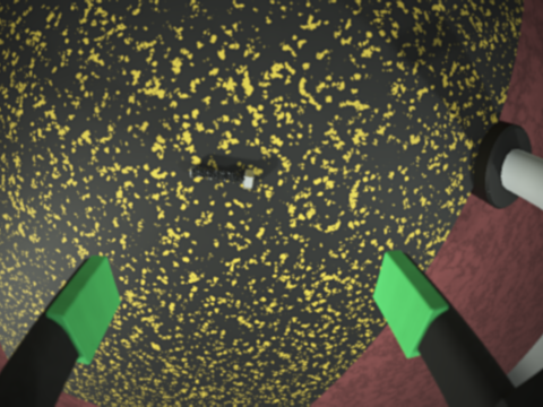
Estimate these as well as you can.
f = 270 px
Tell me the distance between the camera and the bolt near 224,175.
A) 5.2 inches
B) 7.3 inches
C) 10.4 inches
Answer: B
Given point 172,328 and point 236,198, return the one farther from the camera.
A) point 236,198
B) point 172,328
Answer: B
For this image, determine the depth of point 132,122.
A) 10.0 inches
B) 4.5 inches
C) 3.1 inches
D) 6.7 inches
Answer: D
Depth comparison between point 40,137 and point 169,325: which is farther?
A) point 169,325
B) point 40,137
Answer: A
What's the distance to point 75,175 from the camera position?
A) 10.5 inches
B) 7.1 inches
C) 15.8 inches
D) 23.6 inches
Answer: B
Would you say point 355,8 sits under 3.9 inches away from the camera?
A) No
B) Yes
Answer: A
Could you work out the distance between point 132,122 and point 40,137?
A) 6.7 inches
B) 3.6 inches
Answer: B
